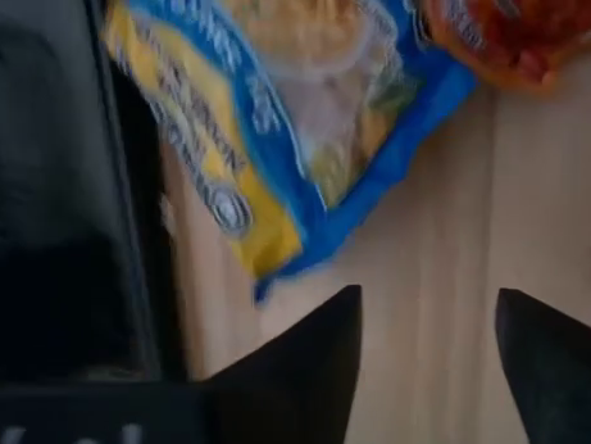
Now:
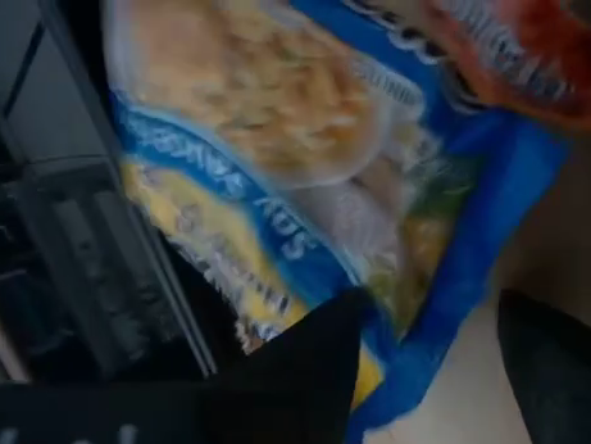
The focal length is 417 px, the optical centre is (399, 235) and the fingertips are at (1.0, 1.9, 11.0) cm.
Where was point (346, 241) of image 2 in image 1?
[306, 128]
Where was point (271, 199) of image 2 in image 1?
[259, 80]
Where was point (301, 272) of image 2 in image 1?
[262, 145]
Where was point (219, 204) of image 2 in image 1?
[211, 72]
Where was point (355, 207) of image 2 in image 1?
[323, 102]
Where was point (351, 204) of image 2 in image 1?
[320, 100]
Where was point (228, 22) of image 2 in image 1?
out of view
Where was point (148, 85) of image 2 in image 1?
out of view
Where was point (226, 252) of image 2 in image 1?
[203, 113]
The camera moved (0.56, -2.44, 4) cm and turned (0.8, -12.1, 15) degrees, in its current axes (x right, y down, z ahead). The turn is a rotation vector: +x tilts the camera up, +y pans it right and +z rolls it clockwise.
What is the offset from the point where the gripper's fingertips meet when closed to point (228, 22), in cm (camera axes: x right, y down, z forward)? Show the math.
In image 1: out of view, so can't triangulate
Depth ≈ 9.1 cm
Right of the camera = (x - centre x) · depth / focal length = (228 - 399) · 9.1 / 417 = -3.7 cm
Down from the camera = (y - centre y) · depth / focal length = (22 - 235) · 9.1 / 417 = -4.6 cm
From the fingertips = (right, down, depth) - fingertips = (-3.7, -4.6, 9.1) - (1.0, 1.9, 11.0) = (-4.7, -6.5, -1.9) cm
Would closing now pinch that exact spot? no
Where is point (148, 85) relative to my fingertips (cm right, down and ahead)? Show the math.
In image 1: out of view, so can't triangulate
Depth ≈ 10.9 cm
Right of the camera ≈ -6.7 cm
Down from the camera ≈ -4.0 cm
From the fingertips = (right, down, depth) - fingertips = (-6.7, -4.0, 10.9) - (1.0, 1.9, 11.0) = (-7.7, -5.9, -0.1) cm
Would closing now pinch that exact spot? no
